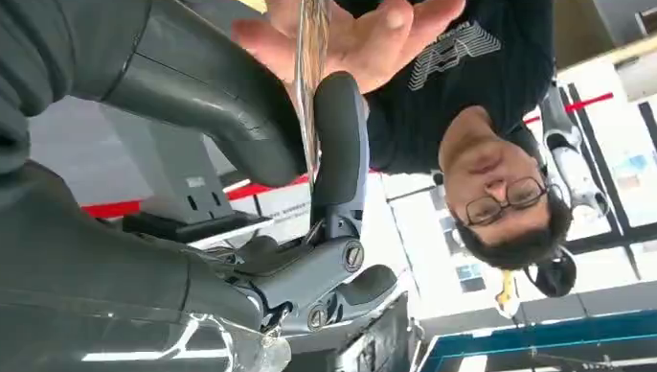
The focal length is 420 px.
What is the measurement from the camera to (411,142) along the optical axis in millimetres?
859

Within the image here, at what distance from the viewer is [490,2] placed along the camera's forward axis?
0.810 metres

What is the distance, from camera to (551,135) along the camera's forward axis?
5.324 feet

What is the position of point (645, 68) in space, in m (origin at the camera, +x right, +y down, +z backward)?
(1.824, -0.677, -2.398)

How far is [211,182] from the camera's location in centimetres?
123.3

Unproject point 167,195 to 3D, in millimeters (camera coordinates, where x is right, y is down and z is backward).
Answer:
(-447, 25, -1134)

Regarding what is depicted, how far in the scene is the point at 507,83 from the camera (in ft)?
2.632

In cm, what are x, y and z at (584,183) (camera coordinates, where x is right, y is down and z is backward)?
(97.8, -1.0, -160.2)

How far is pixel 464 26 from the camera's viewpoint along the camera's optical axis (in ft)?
2.692

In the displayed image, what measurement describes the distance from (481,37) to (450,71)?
3.39 inches

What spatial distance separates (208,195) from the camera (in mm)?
1197

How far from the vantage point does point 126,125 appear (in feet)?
3.962

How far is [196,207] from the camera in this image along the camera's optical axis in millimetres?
1142
